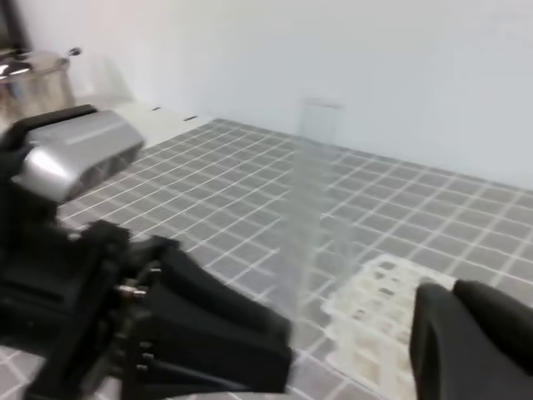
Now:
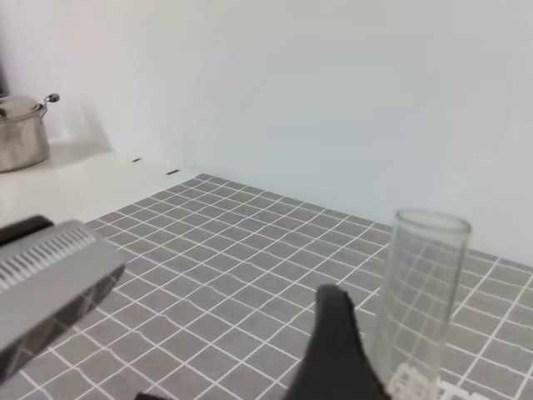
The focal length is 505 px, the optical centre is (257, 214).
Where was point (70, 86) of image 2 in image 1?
[91, 40]
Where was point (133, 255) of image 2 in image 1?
[157, 188]
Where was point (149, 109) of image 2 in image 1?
[166, 58]
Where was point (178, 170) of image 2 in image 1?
[196, 116]
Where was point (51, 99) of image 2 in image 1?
[74, 53]
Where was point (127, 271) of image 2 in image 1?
[151, 199]
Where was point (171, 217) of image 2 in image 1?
[191, 155]
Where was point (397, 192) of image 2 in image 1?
[397, 123]
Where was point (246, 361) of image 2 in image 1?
[257, 265]
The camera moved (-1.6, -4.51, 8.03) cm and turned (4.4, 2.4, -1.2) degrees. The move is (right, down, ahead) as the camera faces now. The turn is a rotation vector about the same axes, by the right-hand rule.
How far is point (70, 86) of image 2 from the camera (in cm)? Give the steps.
Match in image 1: (91, 40)
Lens distortion: small
Without the rotation = (91, 40) rotated by (-4.4, -2.4, 1.2) degrees = (75, 77)
Disparity in y = 77 - 86 = -9 px, too small to triangulate
Estimated depth ≈ 133.6 cm
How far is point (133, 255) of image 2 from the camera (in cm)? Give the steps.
Match in image 1: (157, 188)
Lens distortion: small
Without the rotation = (157, 188) rotated by (-4.4, -2.4, 1.2) degrees = (135, 224)
Disparity in y = 224 - 255 = -31 px
Pixels from centre = 224 - 214 = 10 px
Depth = (focal length * move down - pixels from centre * move ahead) / disparity = (505 * (-4.51) - 10 * 8.03) / (-31) = (-2277.55 - 80.3) / (-31) = -2357.85 / (-31) = 76.1 cm
